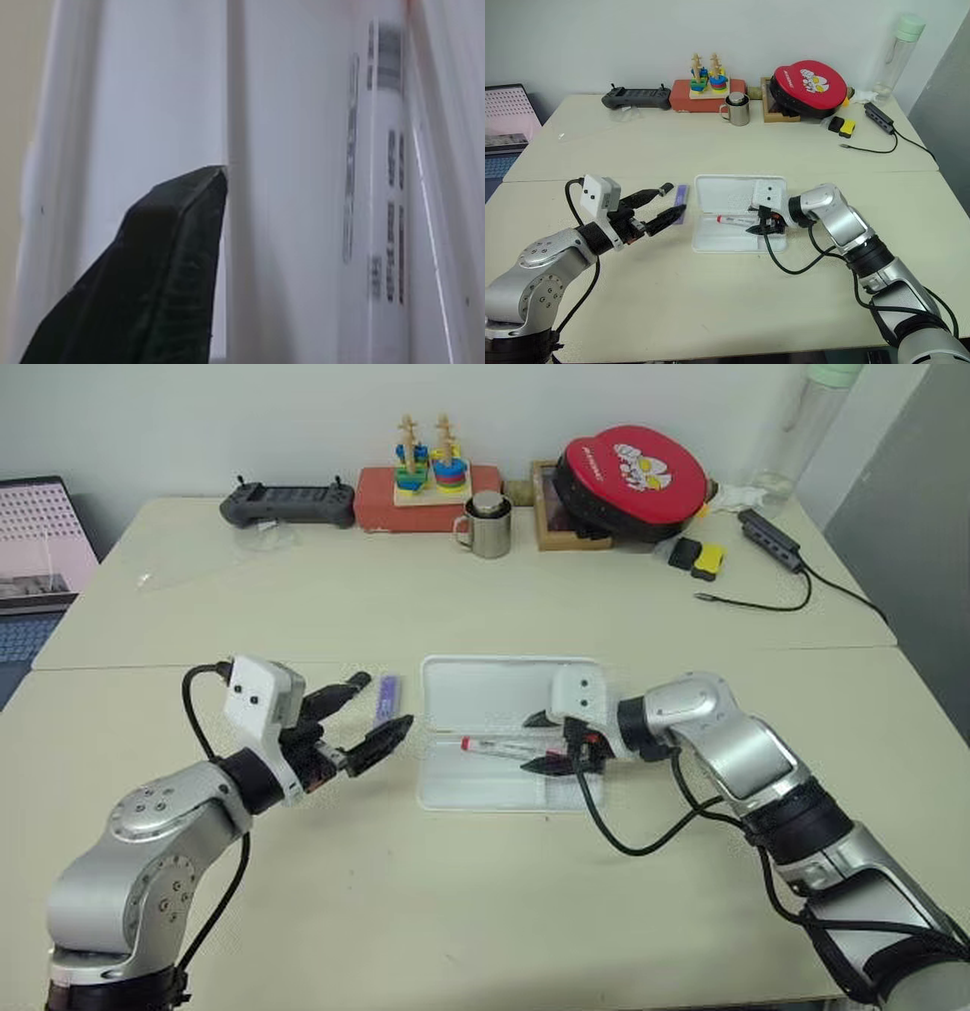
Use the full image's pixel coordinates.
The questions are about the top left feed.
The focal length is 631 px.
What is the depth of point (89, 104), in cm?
14.7
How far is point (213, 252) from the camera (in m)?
0.091
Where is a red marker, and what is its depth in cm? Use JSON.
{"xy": [377, 210], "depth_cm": 13.8}
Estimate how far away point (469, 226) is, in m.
0.133
